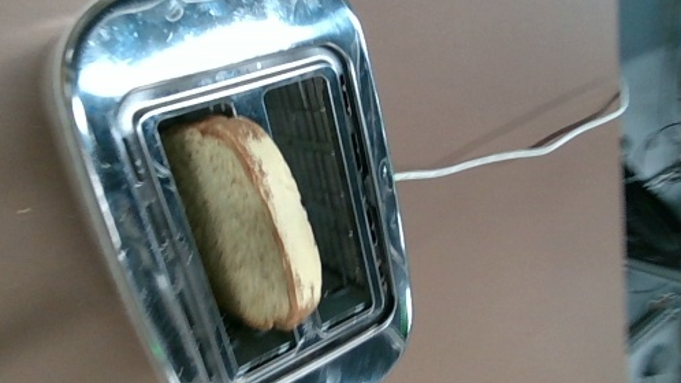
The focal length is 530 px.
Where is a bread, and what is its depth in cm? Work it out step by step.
Pixel: (244, 216)
Endpoints: (213, 115), (286, 331)
Apparent span = sqrt((286 - 213)**2 + (331 - 115)**2) = 228 px
Actual span ~ 10.7 cm
Distance = focal length * actual span / apparent span = 530 * 10.7 / 228 = 24.9 cm
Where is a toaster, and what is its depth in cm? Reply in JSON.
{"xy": [126, 279], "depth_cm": 23.9}
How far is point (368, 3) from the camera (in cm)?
48.0
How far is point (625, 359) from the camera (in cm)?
85.9
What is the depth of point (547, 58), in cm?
62.0
